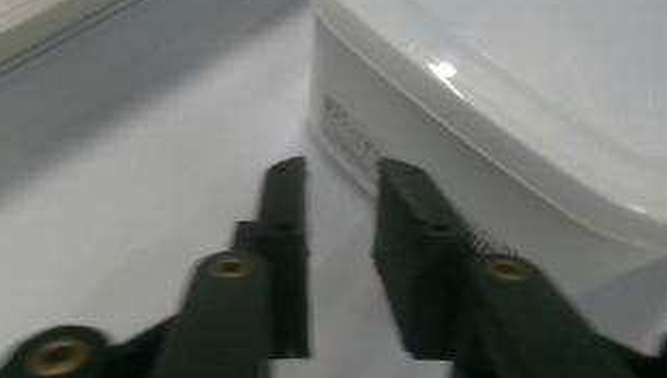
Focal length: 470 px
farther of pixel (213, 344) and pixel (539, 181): Pixel (539, 181)
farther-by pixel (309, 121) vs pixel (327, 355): 3.8 centimetres
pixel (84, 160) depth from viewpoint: 14.8 centimetres
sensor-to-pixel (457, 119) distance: 10.1 centimetres
